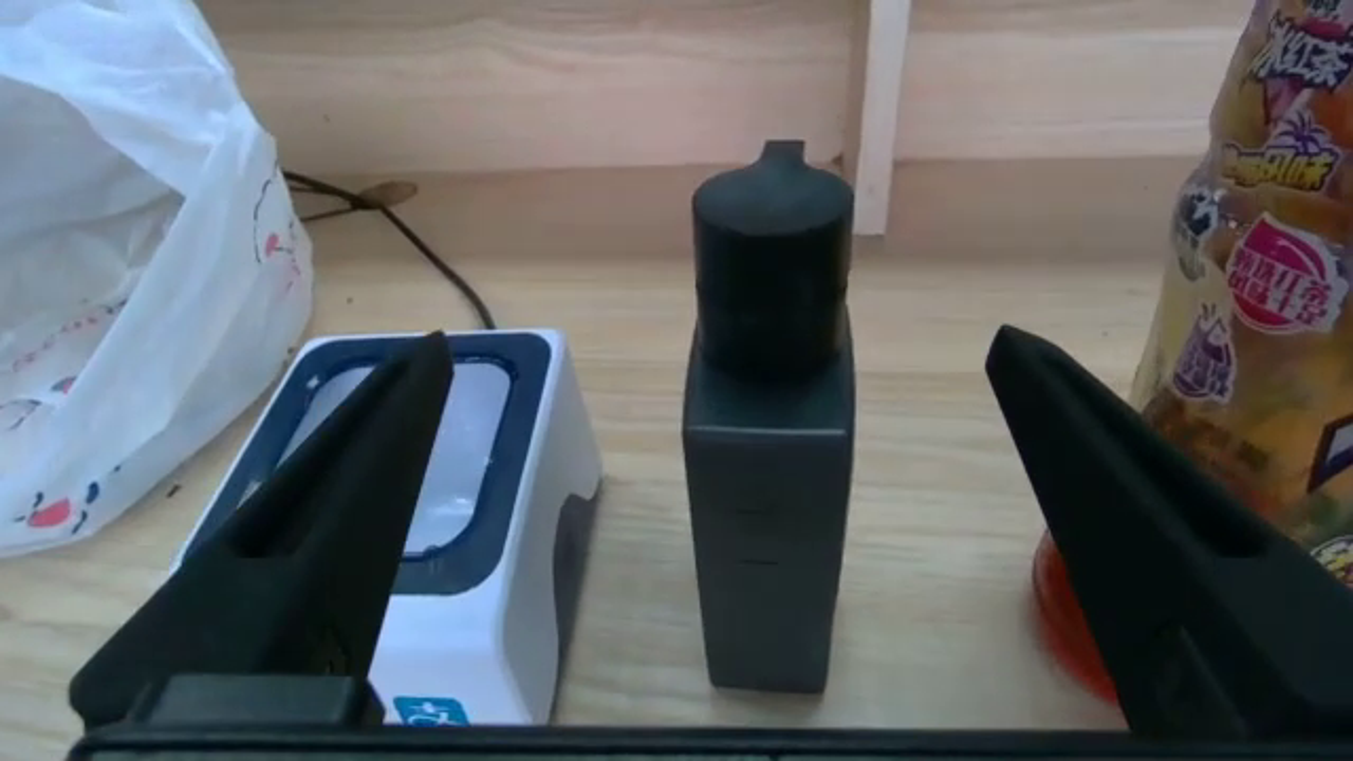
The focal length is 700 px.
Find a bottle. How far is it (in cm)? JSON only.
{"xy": [768, 415], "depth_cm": 13.7}
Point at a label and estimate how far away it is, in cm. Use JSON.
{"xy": [1290, 286], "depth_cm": 10.9}
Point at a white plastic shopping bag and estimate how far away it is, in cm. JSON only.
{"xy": [157, 275], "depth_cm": 25.9}
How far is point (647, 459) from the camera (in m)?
0.275
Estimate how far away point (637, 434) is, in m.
0.287
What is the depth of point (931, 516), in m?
0.241
